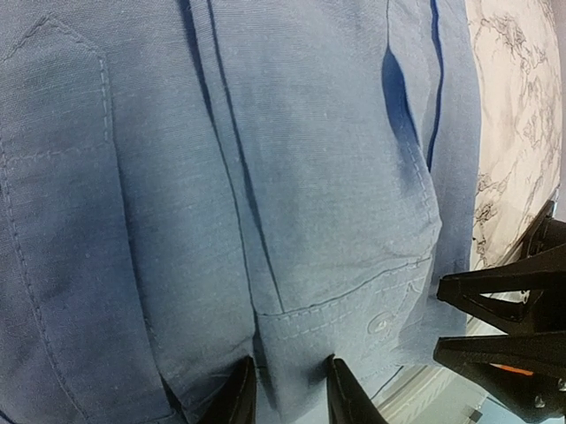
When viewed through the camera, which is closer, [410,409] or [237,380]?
[237,380]

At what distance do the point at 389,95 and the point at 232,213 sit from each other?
0.069 m

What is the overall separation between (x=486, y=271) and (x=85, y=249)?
164mm

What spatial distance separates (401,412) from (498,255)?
16.0 cm

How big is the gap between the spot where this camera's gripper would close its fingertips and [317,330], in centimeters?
1.8

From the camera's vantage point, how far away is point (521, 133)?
0.675 ft

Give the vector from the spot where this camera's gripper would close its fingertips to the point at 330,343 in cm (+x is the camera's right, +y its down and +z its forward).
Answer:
(1.4, -0.7, 1.0)

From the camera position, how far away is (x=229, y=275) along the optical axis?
2.93 inches

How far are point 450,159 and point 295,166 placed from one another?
0.097 m

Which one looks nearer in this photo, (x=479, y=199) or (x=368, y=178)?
(x=368, y=178)

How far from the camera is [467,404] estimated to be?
14.82 inches

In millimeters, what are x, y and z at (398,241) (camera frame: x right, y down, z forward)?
(43, 9, 113)

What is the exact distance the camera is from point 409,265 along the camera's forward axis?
0.124 metres

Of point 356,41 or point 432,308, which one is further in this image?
point 432,308

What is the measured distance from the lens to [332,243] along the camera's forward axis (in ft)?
0.296

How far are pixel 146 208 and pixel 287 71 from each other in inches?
1.88

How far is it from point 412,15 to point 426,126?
4.8 centimetres

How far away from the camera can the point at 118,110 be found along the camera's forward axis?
5.3cm

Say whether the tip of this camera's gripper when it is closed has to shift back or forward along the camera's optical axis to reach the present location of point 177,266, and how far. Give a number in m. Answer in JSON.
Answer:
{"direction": "back", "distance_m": 0.026}

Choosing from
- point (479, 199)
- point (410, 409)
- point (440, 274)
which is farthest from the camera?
point (410, 409)

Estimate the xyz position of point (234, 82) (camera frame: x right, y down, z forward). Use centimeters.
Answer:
(-1.2, -3.1, 6.4)

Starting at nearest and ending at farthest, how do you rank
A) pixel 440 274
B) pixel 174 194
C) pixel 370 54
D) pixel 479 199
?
pixel 174 194
pixel 370 54
pixel 440 274
pixel 479 199

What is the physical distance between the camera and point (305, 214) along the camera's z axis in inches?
3.24

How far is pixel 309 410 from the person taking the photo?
113mm

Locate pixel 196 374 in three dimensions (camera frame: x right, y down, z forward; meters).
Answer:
(-0.027, 0.045, 0.076)

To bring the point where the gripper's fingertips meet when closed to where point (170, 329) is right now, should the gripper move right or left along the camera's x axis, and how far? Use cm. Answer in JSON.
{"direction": "left", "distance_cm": 3.1}

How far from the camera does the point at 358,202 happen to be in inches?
3.69
